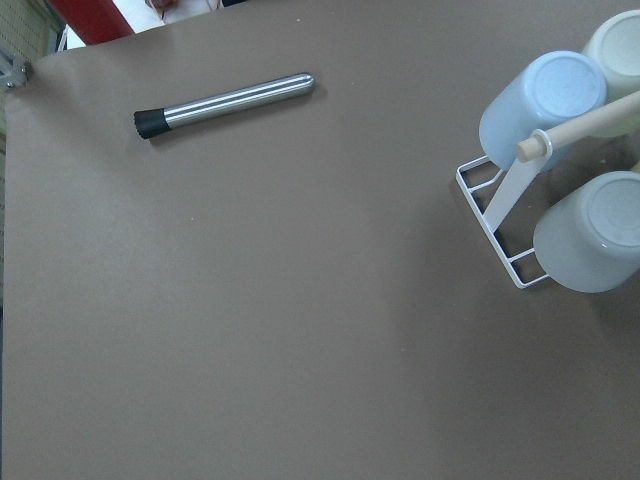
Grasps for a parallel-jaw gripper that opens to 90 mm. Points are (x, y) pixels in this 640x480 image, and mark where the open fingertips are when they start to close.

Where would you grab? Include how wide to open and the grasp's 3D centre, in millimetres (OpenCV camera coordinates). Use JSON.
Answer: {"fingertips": [[211, 91], [222, 129]], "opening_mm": 55, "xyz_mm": [-119, -153, 536]}

